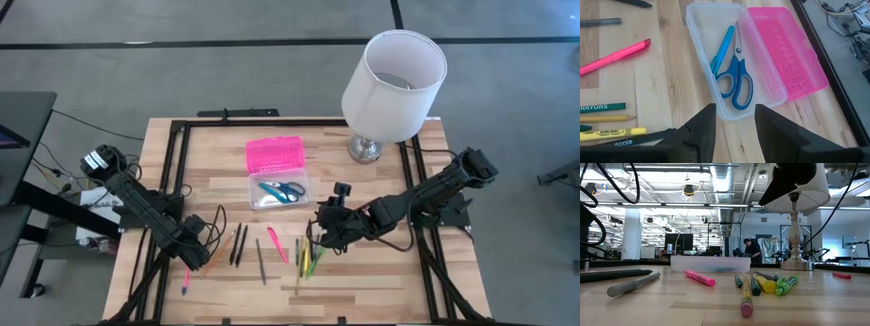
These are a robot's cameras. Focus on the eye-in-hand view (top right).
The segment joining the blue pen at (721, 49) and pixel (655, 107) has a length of 15.3cm.
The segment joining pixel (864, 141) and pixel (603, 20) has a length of 56.3cm.
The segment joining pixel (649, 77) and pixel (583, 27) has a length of 11.6cm.
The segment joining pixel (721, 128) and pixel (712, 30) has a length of 19.1cm.
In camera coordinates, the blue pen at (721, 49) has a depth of 31.9cm.
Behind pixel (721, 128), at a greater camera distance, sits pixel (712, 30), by 7.0cm.
